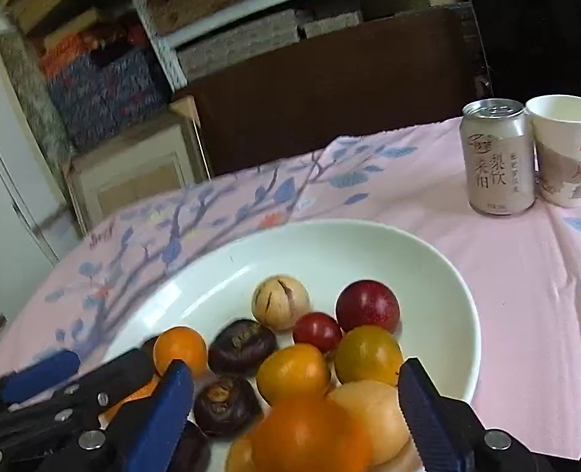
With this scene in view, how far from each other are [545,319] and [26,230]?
1.535 meters

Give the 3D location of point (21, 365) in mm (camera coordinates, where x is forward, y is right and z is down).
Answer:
(342, -319, 144)

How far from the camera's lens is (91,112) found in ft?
4.286

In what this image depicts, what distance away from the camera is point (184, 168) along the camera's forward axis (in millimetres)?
1169

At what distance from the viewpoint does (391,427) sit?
14.2 cm

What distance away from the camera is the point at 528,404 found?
0.505ft

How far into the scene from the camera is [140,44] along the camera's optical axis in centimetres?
116.7

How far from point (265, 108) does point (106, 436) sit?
43.02 inches

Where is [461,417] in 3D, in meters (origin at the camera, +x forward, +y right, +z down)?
(0.080, 0.043, 0.045)

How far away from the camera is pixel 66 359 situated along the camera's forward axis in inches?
7.93

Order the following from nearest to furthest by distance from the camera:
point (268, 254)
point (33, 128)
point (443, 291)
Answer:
point (443, 291)
point (268, 254)
point (33, 128)

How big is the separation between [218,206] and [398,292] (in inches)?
12.13

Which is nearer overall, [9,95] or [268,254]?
[268,254]

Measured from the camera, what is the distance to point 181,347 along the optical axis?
0.219 m

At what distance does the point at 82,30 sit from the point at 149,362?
5.142 ft

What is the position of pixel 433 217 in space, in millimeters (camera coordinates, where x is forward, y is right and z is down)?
(322, 128, -19)

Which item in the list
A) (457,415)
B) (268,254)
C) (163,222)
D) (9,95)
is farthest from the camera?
(9,95)

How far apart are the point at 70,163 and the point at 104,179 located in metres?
0.226

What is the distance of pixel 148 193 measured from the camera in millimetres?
1236

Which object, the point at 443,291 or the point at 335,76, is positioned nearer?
the point at 443,291

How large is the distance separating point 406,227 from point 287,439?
23.5 cm

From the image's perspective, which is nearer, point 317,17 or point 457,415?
point 457,415

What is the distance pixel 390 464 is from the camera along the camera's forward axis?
144 mm
